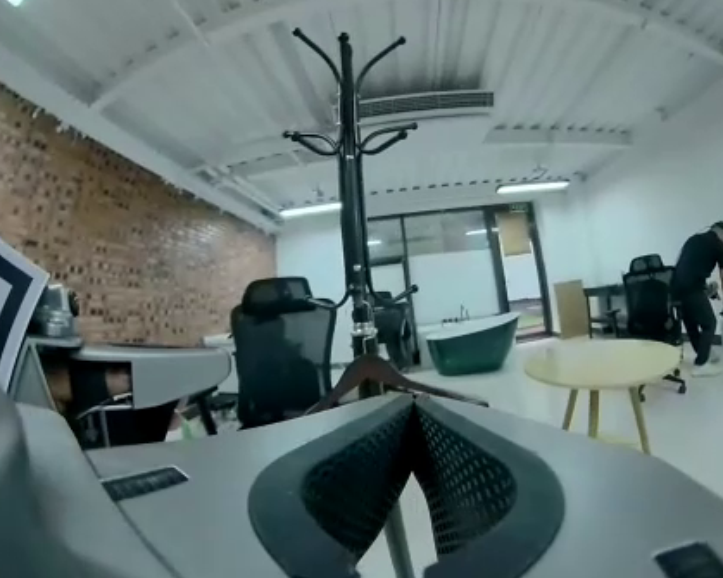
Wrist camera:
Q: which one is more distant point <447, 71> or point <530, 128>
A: point <530, 128>
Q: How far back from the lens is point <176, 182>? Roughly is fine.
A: ~406 cm
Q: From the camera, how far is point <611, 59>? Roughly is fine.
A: ~185 cm
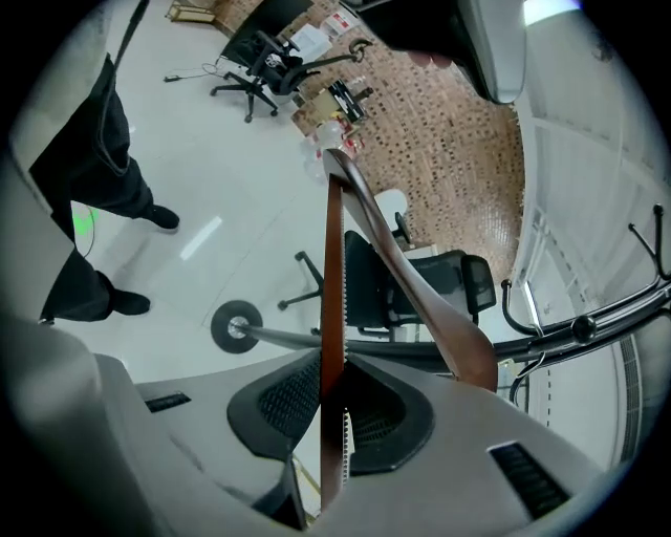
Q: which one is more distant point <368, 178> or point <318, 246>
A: point <368, 178>
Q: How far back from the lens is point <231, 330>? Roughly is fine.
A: ~118 cm
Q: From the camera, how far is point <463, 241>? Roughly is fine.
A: ~387 cm
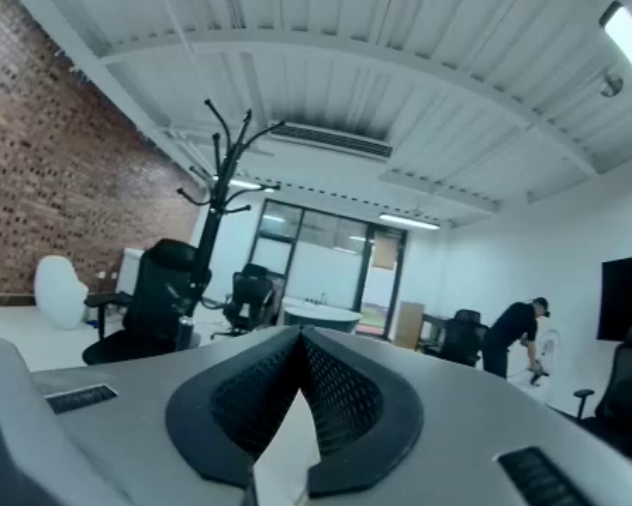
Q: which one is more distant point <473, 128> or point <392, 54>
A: point <473, 128>
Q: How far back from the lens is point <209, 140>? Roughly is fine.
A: ~433 cm
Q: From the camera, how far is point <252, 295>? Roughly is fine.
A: ~445 cm
